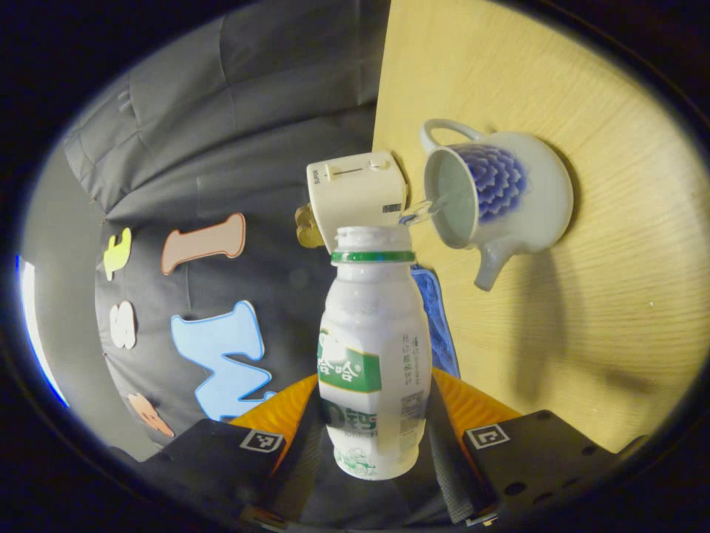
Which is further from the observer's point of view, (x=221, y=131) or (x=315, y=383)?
(x=221, y=131)

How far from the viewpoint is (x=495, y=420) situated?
0.067 m

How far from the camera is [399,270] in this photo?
102 mm

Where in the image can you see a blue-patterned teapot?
[496,196]

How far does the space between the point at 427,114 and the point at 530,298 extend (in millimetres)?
285

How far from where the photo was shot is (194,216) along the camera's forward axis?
596 mm

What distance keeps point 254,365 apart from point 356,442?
508 millimetres

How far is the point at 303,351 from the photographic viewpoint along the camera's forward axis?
1.649 ft

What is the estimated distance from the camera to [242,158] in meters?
0.584

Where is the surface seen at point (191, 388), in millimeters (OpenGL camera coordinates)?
(-498, -405, -490)

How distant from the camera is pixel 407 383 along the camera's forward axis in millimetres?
92

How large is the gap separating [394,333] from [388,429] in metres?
0.060

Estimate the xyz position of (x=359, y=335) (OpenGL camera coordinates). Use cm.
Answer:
(0.1, -3.1, -9.0)

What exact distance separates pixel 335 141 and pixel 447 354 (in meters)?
0.641

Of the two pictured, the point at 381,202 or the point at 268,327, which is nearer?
the point at 381,202

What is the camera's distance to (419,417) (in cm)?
9.7

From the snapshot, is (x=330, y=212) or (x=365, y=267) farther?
(x=330, y=212)

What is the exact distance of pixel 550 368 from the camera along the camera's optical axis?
13.0 centimetres
